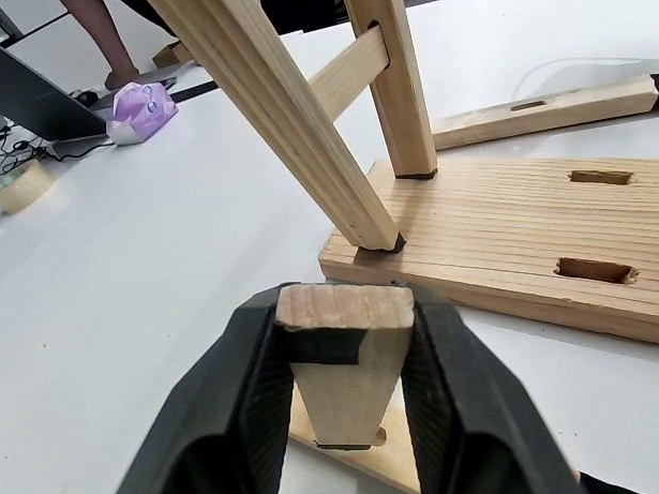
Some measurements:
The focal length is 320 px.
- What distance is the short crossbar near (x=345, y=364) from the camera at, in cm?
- The short crossbar near (x=345, y=364) sits about 7.8 centimeters away.
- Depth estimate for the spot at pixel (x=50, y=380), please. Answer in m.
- 0.301 meters, roughly.
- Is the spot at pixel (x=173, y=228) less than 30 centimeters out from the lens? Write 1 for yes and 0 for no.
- 0
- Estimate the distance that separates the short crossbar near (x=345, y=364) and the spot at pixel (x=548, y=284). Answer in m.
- Best guess: 0.167 meters.
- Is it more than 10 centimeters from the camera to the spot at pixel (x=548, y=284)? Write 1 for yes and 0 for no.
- 1
